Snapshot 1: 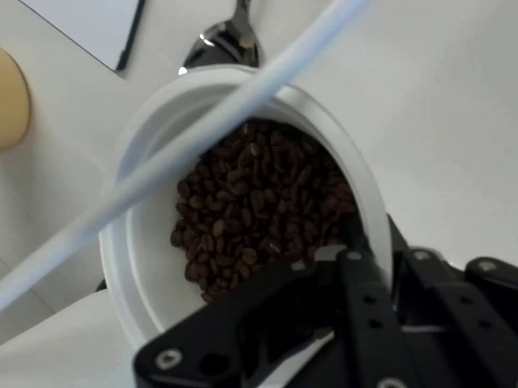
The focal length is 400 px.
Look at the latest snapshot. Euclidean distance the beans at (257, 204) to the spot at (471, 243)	12 centimeters.
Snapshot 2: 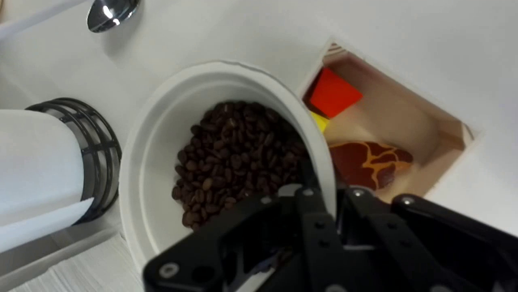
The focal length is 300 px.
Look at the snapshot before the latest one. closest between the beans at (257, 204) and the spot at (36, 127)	The beans at (257, 204).
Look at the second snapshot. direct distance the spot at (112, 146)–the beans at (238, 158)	23 centimeters.
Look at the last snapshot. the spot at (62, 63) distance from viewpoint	38 centimeters.
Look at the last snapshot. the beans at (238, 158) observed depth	19 centimeters.
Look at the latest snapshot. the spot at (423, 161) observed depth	26 centimeters.
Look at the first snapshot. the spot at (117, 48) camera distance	29 centimeters.
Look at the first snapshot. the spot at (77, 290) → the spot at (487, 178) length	36 centimeters.
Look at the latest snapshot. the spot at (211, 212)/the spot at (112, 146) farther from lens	The spot at (112, 146).
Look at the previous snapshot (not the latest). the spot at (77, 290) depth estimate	38 centimeters.
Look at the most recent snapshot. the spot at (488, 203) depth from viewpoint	26 centimeters.
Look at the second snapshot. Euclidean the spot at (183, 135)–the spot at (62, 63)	29 centimeters.
